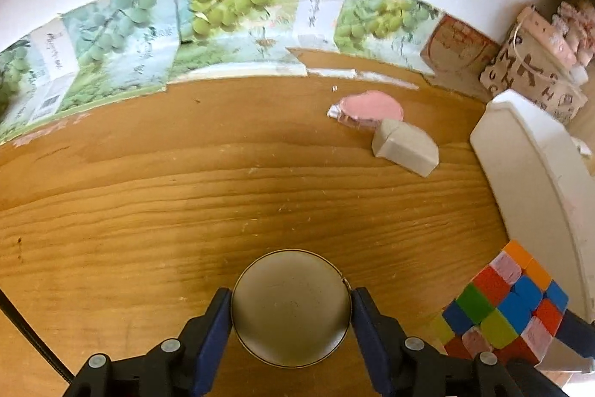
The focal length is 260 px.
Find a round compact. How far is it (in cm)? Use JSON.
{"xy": [291, 309], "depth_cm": 10.4}
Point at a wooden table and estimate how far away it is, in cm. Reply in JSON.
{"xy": [161, 206], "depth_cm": 17.3}
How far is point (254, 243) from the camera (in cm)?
17.3
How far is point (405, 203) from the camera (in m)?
0.203
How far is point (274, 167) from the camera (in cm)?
19.8
